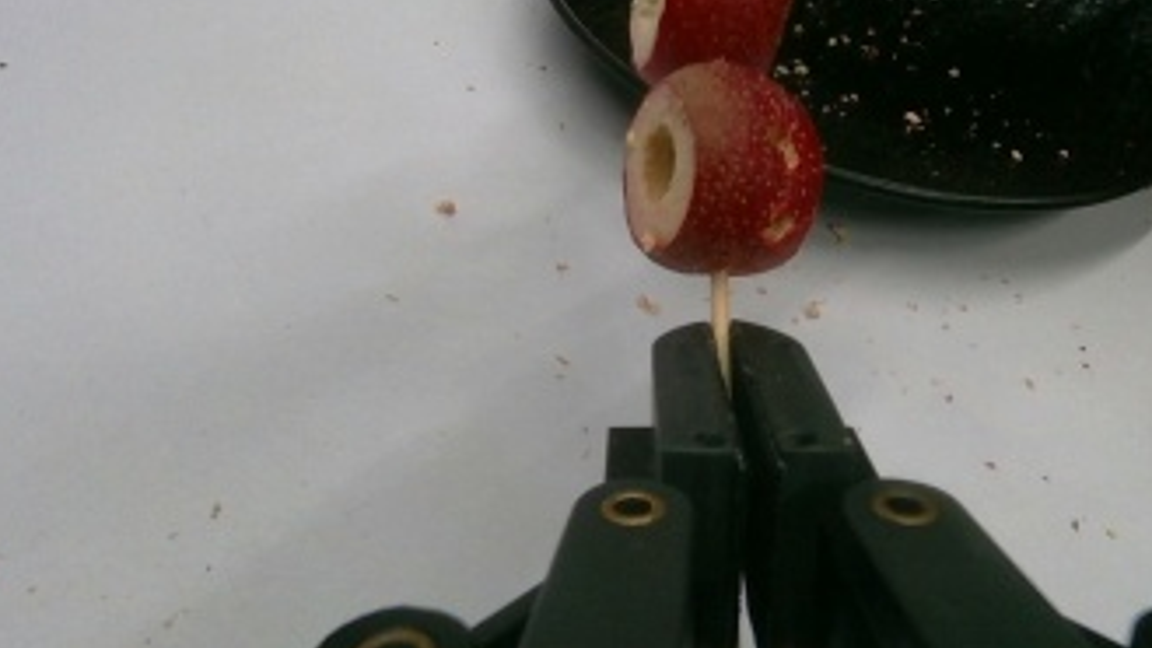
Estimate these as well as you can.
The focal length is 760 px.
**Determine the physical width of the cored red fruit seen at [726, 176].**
0.025 meters.

